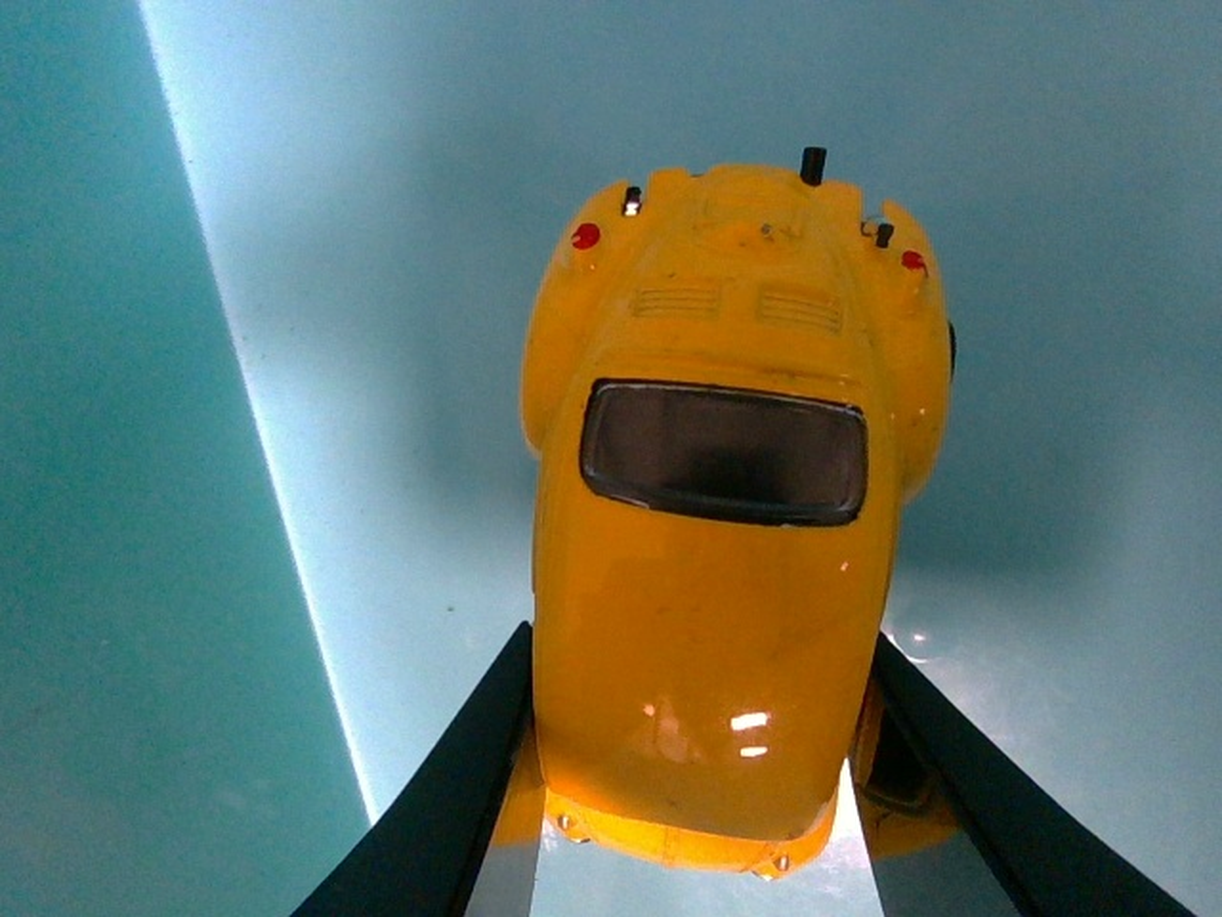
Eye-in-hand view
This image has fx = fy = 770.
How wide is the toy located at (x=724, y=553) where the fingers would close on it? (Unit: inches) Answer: 1.4
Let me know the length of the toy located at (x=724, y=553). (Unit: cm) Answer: 8.0
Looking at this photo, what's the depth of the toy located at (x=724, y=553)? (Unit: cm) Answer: 7.2
